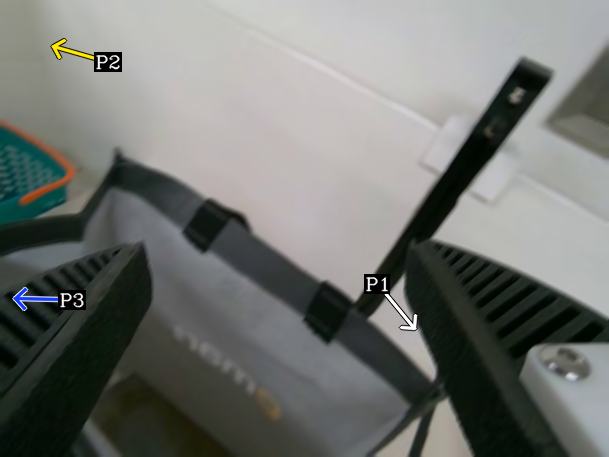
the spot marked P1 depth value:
67 cm
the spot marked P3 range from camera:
8 cm
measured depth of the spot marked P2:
79 cm
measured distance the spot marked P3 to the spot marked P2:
94 cm
